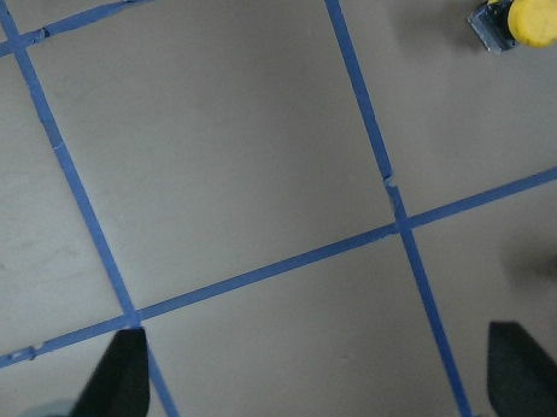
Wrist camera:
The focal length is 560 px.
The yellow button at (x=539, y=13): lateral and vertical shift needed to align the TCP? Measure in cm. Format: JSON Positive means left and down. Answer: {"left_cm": -15.5, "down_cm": -11.2}
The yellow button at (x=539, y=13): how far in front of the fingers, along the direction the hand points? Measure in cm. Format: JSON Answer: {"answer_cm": 20.5}
